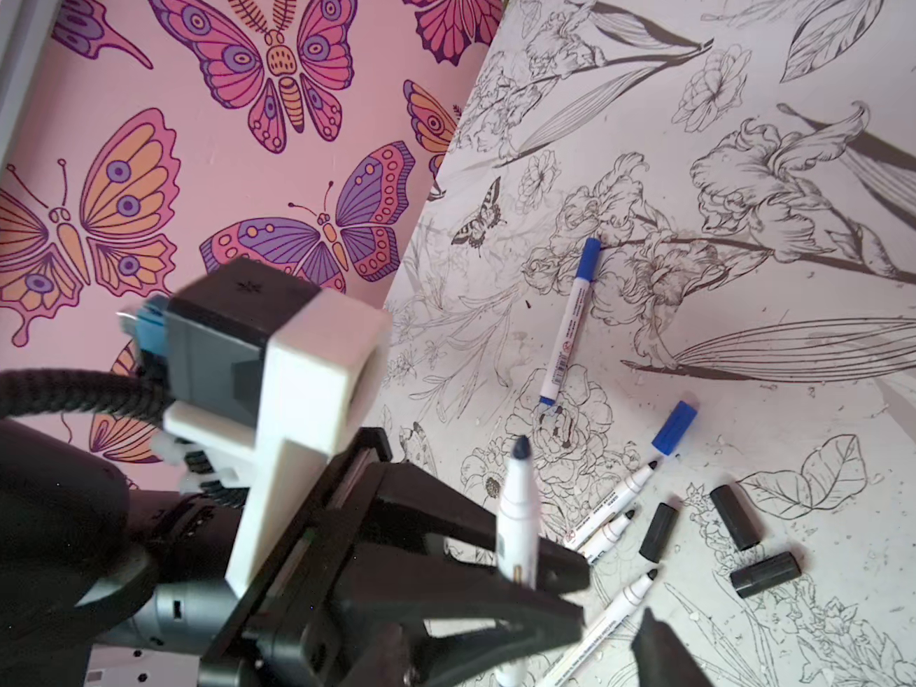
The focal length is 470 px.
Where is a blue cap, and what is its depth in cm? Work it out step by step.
Pixel: (679, 420)
Edges: (659, 451), (690, 405)
Span in pixels = sqrt((690 - 659)^2 + (451 - 405)^2) = 55 px
Real span ≈ 3.5 cm
Distance = focal length * real span / span in pixels = 470 * 3.5 / 55 = 29.9 cm
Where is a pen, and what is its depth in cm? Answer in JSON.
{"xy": [628, 601], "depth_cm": 31.1}
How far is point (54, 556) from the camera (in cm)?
13.9
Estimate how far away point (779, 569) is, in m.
0.253
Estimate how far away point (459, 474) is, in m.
0.459
